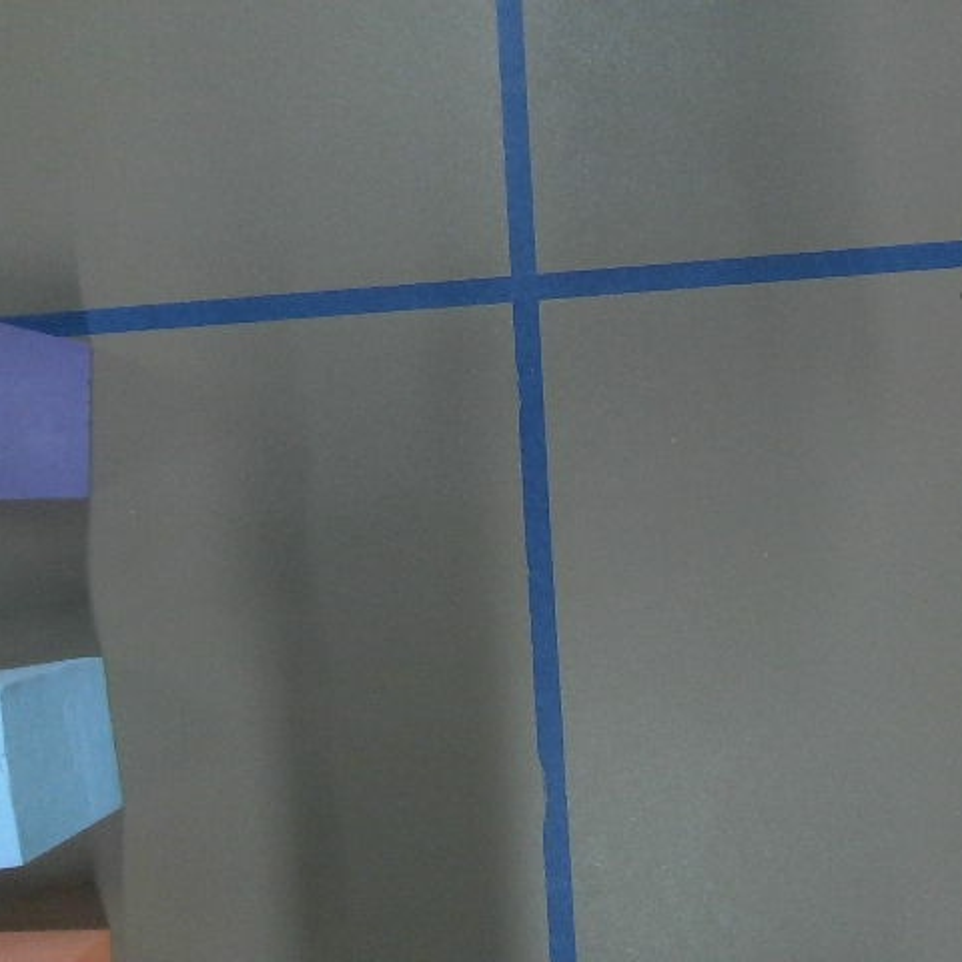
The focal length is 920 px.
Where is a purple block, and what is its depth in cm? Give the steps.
Pixel: (13, 411)
Opposite edges: (12, 325), (12, 500)
Apparent size = 500 - 325 = 175 px
Actual size ~ 6.1 cm
Distance = focal length * actual size / apparent size = 920 * 6.1 / 175 = 32.1 cm
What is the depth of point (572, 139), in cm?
35.9
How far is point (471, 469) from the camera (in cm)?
35.8
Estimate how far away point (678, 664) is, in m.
0.35
